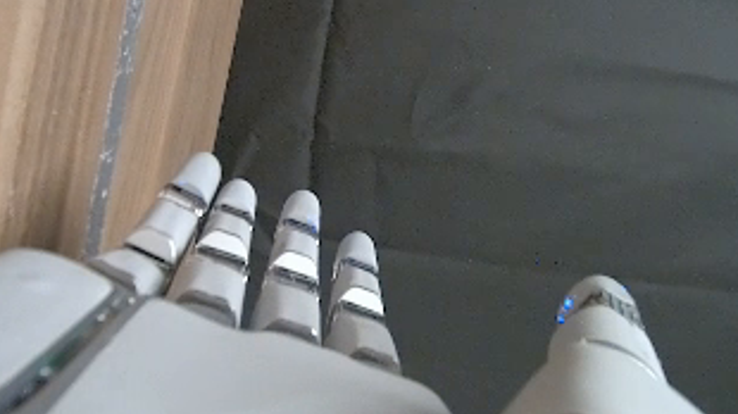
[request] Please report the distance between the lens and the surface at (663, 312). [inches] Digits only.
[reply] 22.5
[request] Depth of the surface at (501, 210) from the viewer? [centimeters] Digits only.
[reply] 54.3
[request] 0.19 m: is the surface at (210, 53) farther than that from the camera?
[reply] Yep
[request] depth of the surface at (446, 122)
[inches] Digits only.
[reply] 20.8
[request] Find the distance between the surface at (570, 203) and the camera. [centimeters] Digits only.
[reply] 54.8
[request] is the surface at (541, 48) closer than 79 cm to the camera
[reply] Yep
